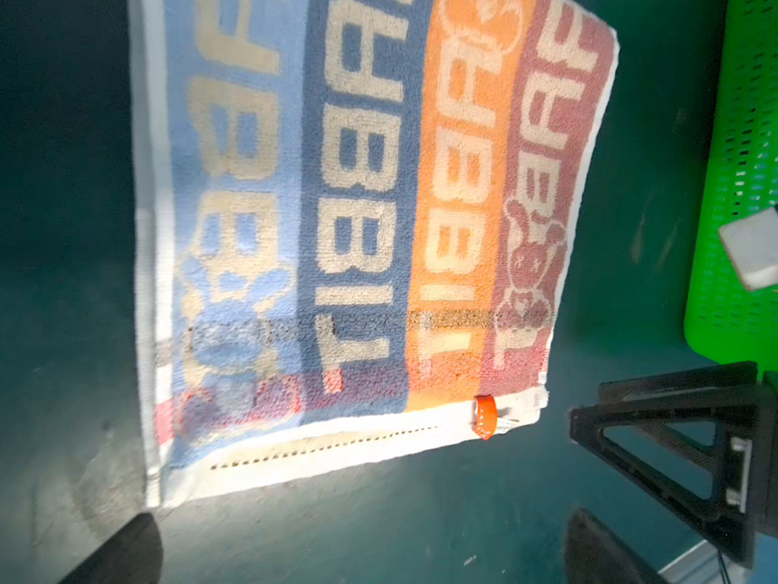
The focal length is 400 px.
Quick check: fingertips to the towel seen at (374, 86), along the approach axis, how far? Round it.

14cm.

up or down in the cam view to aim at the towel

Up.

